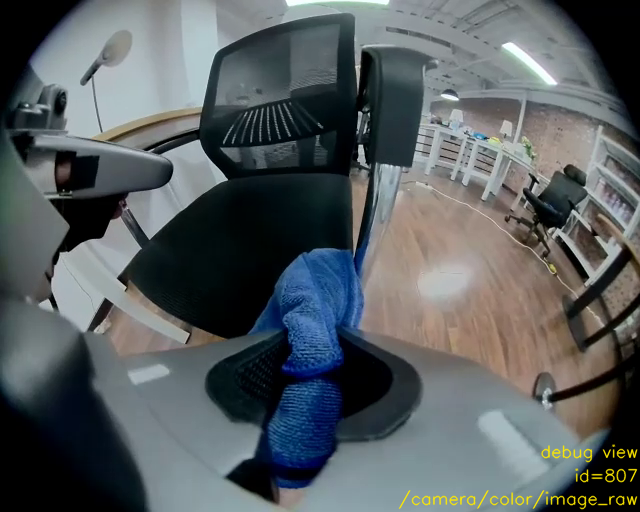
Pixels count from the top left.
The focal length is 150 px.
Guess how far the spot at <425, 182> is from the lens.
1.663 m, roughly.

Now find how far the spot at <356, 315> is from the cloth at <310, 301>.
My estimate is 0.041 m.

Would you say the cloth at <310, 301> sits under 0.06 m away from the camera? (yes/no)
no

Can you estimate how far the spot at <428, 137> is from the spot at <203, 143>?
It comes to 3.869 m.

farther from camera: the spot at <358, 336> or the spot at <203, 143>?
I'd go with the spot at <203, 143>.

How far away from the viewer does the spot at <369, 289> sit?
0.675 m or so.

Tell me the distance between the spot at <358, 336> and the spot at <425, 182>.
My estimate is 2.349 m.

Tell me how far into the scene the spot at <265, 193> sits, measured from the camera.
The spot at <265, 193> sits about 0.377 m away.

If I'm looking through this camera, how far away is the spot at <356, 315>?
It's roughly 0.115 m from the lens.

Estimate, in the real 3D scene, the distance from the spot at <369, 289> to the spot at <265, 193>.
0.582 m or so.

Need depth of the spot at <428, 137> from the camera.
Approximately 2.250 m.

